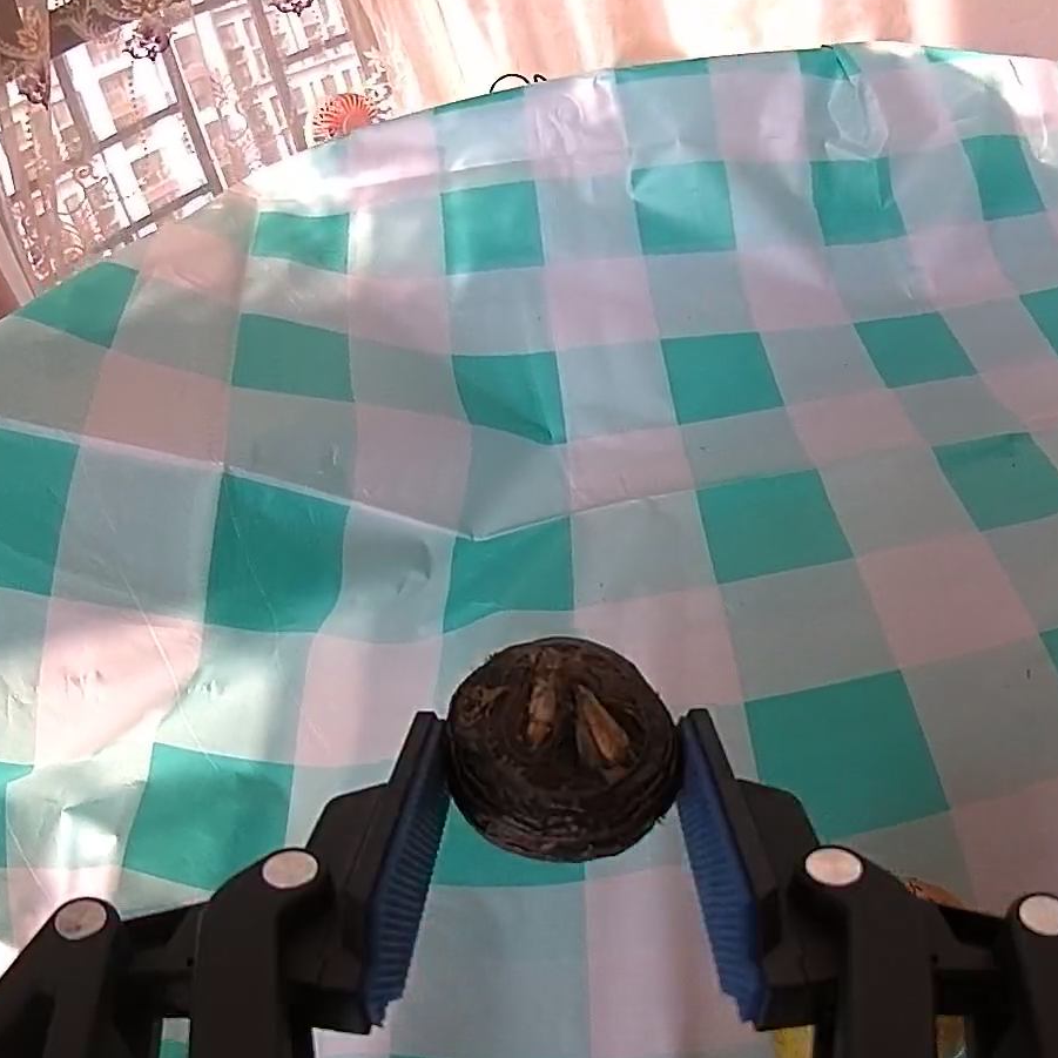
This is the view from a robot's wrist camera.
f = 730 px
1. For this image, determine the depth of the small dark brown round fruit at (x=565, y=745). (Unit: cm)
10.5 cm
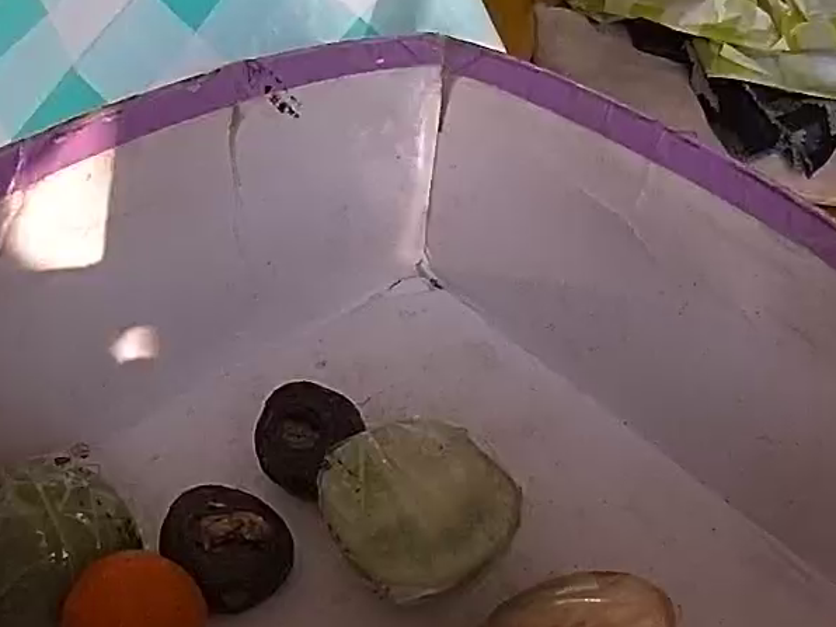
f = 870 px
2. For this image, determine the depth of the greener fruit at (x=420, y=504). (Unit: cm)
25.0 cm
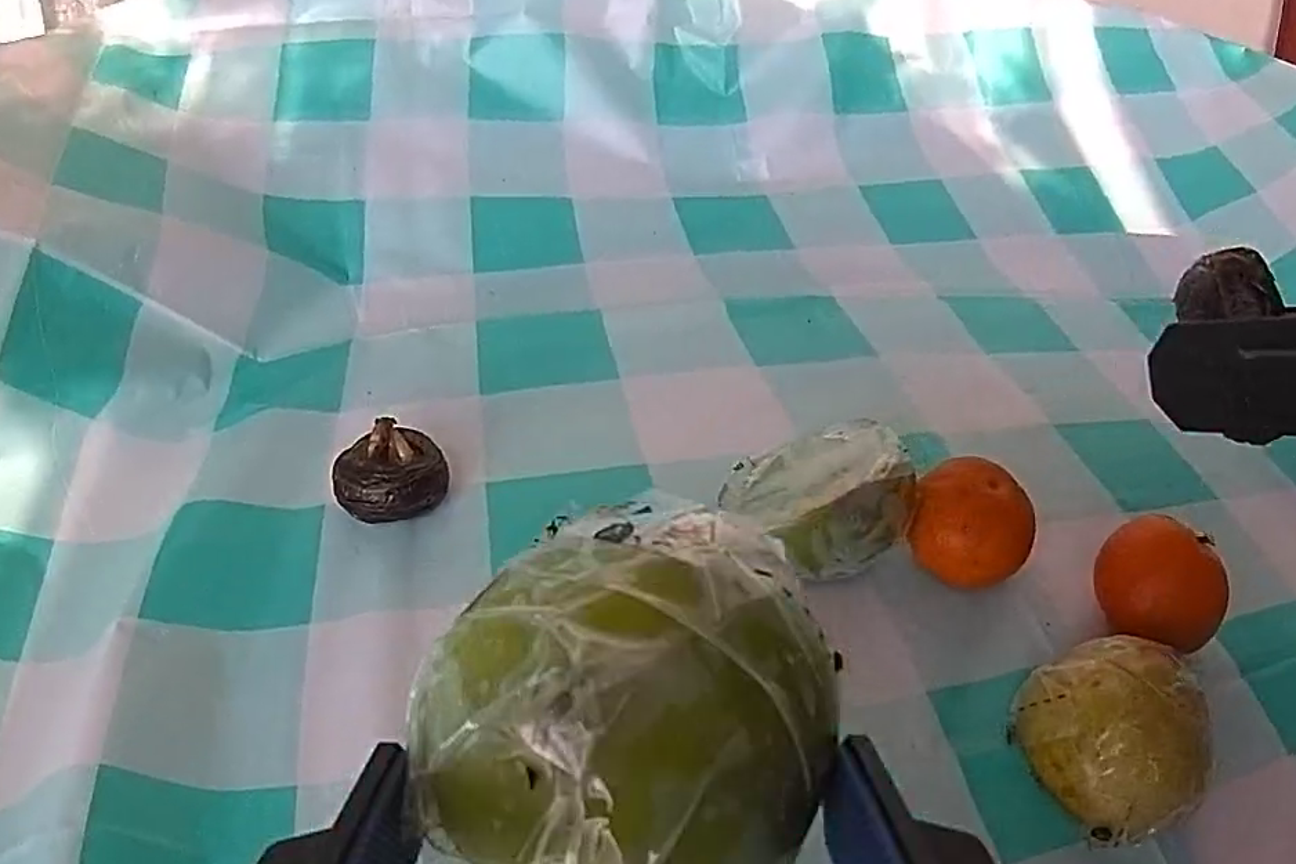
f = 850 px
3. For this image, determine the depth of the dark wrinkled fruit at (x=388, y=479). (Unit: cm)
26.4 cm
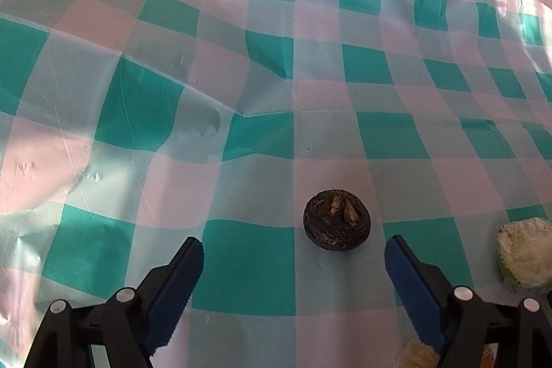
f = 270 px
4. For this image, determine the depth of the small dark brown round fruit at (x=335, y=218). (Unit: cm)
14.2 cm
